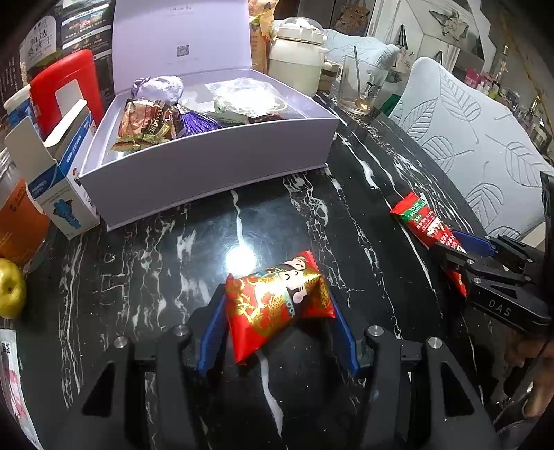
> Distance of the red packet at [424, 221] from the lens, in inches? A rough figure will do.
I'd estimate 7 inches.
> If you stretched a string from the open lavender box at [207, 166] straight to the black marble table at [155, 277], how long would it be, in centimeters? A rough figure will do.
Roughly 9 centimeters in a straight line.
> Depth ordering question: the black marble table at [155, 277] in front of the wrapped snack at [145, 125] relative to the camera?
Yes.
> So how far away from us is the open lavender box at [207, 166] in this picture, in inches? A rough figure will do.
6 inches or so.
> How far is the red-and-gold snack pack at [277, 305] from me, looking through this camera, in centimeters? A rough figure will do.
About 9 centimeters from the camera.
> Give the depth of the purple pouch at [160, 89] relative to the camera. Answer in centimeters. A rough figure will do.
Estimated at 18 centimeters.
